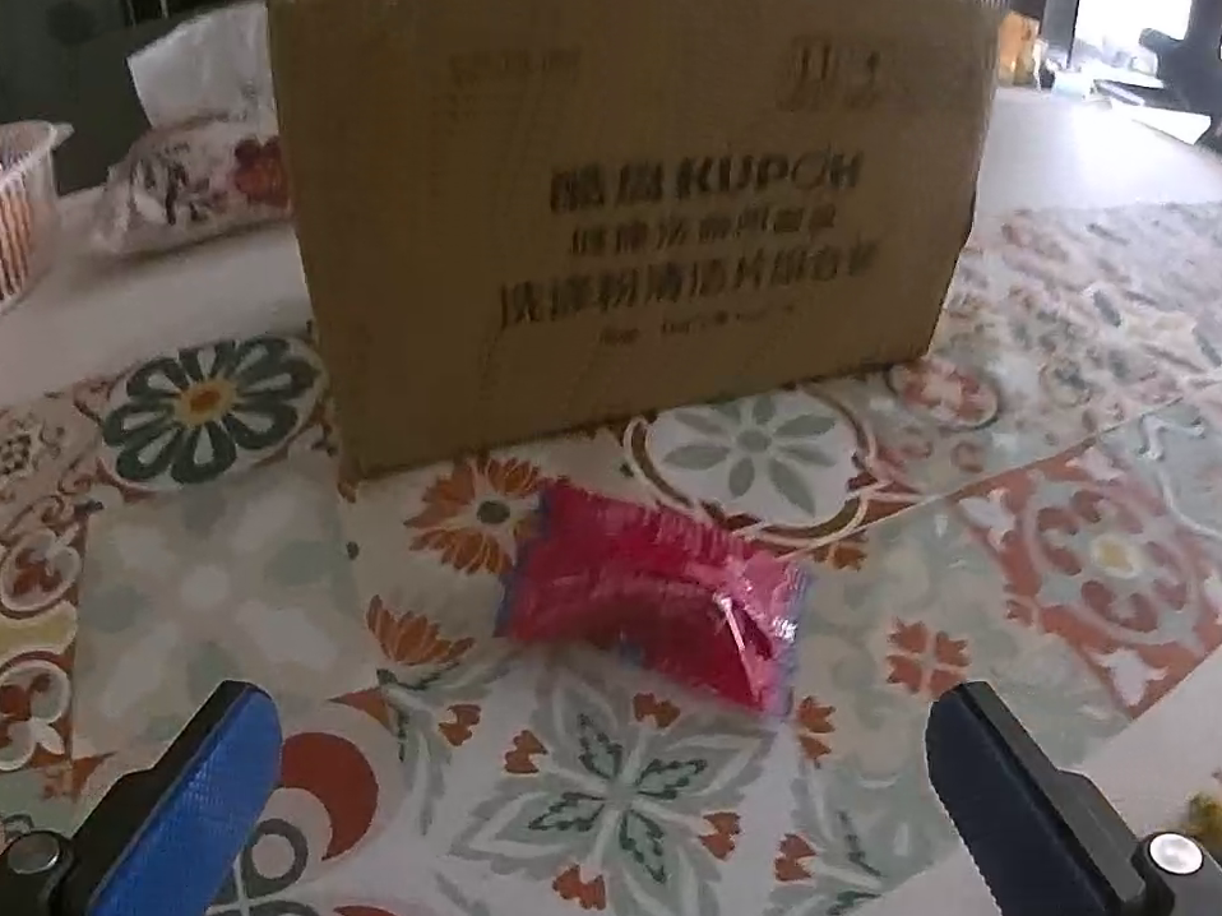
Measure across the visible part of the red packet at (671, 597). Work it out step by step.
Real size ≈ 7.5 cm
Edge pixels: (522, 553), (795, 635)
Size in pixels = √((795 - 522)² + (635 - 553)²) = 285 px
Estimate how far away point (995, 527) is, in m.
0.239
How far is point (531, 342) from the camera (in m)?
0.235
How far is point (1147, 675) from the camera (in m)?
0.192
